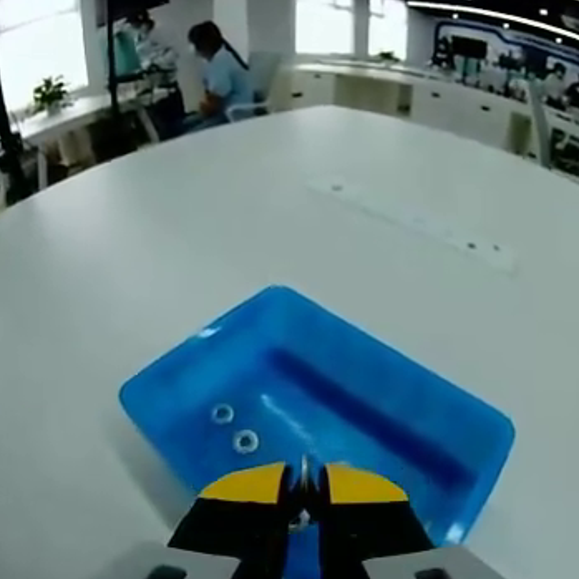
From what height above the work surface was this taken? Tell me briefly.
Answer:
The camera is at 196 mm.
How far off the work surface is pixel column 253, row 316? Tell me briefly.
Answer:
It's 45 mm up.
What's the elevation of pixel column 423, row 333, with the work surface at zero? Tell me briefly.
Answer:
It's 0 mm up.
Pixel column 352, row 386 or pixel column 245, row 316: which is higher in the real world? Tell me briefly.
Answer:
It's pixel column 245, row 316.
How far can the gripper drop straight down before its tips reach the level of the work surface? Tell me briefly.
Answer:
The drop is 68 mm.
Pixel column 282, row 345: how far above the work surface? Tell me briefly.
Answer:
It's 16 mm up.
